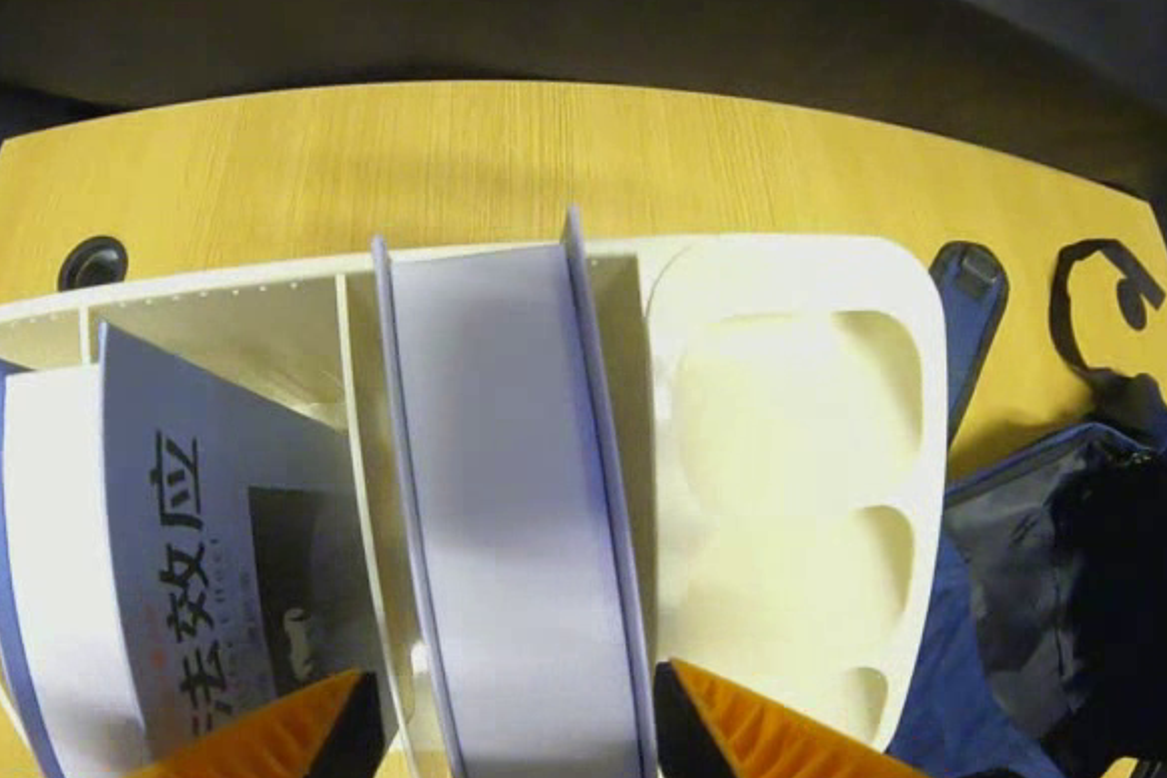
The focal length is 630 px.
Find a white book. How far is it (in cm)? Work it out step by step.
Pixel: (496, 379)
Endpoints: (417, 606), (634, 576)
Size in the image = √((634 - 417)² + (606 - 576)²) = 219 px
True size ≈ 4.2 cm
Depth = focal length · true size / size in the image = 630 · 4.2 / 219 = 12.1 cm
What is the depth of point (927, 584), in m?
0.176
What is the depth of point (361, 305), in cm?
15.7
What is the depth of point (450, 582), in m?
0.115
